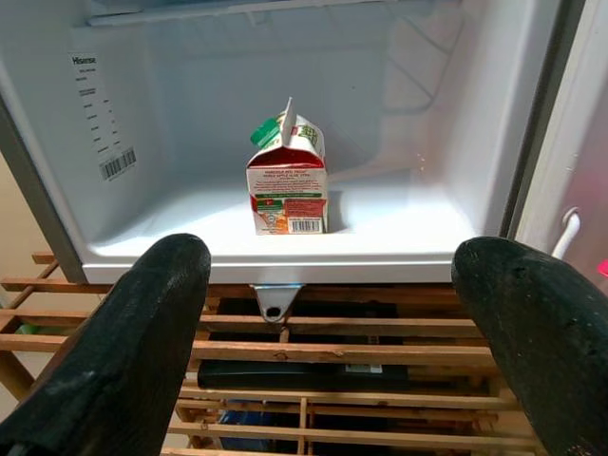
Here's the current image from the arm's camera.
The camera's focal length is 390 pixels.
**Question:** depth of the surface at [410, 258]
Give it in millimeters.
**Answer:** Its depth is about 333 millimeters.

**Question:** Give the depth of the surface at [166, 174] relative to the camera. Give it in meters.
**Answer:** 0.479 meters or so.

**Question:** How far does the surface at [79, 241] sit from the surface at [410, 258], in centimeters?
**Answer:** Just about 30.1 centimeters.

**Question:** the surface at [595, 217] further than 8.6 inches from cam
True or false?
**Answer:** False.

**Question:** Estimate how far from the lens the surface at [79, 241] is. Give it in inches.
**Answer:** I'd say 13.9 inches.

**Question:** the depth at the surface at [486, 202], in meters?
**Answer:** Looks like 0.299 meters.

